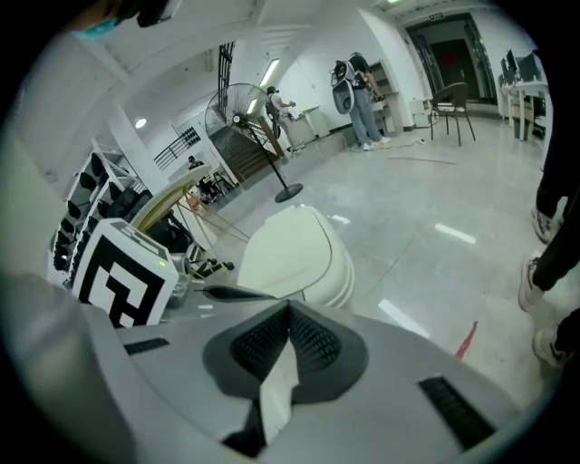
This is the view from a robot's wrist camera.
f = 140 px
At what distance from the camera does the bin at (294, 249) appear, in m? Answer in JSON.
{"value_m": 0.25}

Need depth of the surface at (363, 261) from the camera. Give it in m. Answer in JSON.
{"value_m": 0.59}

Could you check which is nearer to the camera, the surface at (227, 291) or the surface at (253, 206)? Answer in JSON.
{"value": "surface at (227, 291)"}

